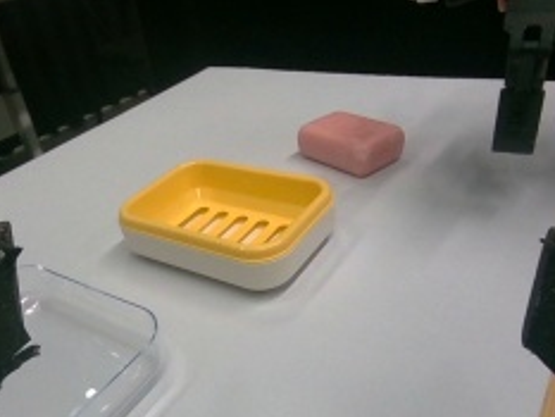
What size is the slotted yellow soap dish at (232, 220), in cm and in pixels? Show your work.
Physical size ≈ 13.6 cm
Opposite edges: (123, 206), (325, 240)
Size in pixels = √((325 − 123)² + (240 − 206)²) = 205 px
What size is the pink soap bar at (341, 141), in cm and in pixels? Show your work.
Physical size ≈ 8.3 cm
Opposite edges: (299, 131), (398, 155)
Size in pixels = √((398 − 299)² + (155 − 131)²) = 102 px
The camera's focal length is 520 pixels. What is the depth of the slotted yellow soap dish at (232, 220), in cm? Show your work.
Depth = focal length × physical size / size in pixels = 520 × 13.6 / 205 = 34.5 cm
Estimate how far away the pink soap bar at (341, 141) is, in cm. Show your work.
Depth = focal length × physical size / size in pixels = 520 × 8.3 / 102 = 42.3 cm
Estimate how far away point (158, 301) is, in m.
0.317
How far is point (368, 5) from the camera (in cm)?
96.6
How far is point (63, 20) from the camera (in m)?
2.104
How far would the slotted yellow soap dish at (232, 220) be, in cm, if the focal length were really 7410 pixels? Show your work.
Depth = focal length × physical size / size in pixels = 7410 × 13.6 / 205 = 491.6 cm
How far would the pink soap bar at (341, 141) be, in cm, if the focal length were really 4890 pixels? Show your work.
Depth = focal length × physical size / size in pixels = 4890 × 8.3 / 102 = 397.9 cm
